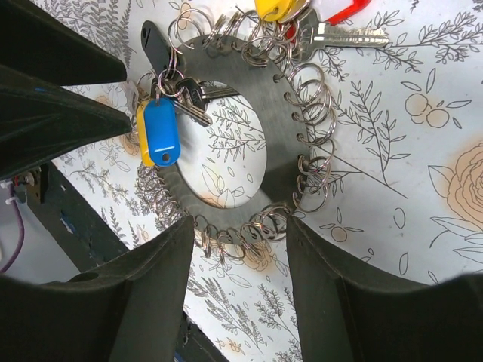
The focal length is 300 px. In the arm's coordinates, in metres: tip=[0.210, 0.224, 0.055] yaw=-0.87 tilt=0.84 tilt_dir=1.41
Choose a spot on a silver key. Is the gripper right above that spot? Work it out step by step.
Silver key: at (355, 34)
Going straight down, the gripper lands at: (280, 200)
Error right in the picture ≈ 0.036 m
Error up in the picture ≈ 0.089 m
Picture right, in the arm's axes = (cos(yaw), sin(yaw)) = (cos(-0.87), sin(-0.87)) = (0.645, -0.764)
Picture up, in the arm's axes = (-sin(yaw), cos(yaw)) = (0.764, 0.645)
Move = error right × picture right + error up × picture up = 0.036 × (0.645, -0.764) + 0.089 × (0.764, 0.645) = (0.091, 0.030) m
Target = tip + move = (0.210, 0.224) + (0.091, 0.030) = (0.301, 0.254) m
Distance to move = √(0.091² + 0.030²) = 0.096 m
Lined up (within 0.02 m)? 0.096 ≥ 0.02, so no
